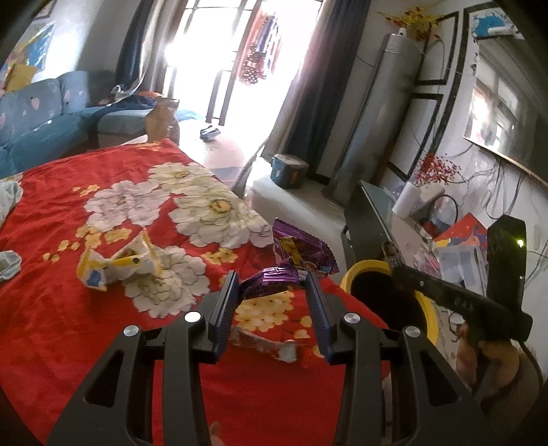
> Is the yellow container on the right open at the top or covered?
The yellow container is open at the top.
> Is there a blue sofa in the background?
Yes, there is.
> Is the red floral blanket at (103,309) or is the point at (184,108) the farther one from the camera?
I'd go with the point at (184,108).
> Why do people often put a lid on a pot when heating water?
A lid keeps heat in, so the water boils sooner.
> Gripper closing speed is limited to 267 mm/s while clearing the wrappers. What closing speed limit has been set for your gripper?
The gripper closing speed is limited to 267 mm/s.
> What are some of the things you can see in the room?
Wrappers, floral cloth, blue sofa, curtains, yellow container
